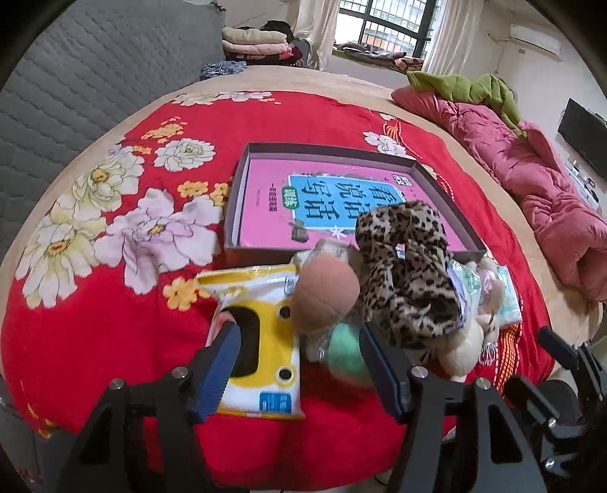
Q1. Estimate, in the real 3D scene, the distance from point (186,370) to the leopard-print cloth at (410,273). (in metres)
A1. 0.128

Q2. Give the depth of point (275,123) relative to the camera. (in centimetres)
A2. 39.7

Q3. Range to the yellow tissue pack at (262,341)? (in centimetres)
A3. 15.0

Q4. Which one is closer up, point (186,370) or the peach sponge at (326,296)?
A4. point (186,370)

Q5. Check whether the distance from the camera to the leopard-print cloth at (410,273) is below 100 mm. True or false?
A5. False

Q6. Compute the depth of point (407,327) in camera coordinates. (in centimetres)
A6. 11.6

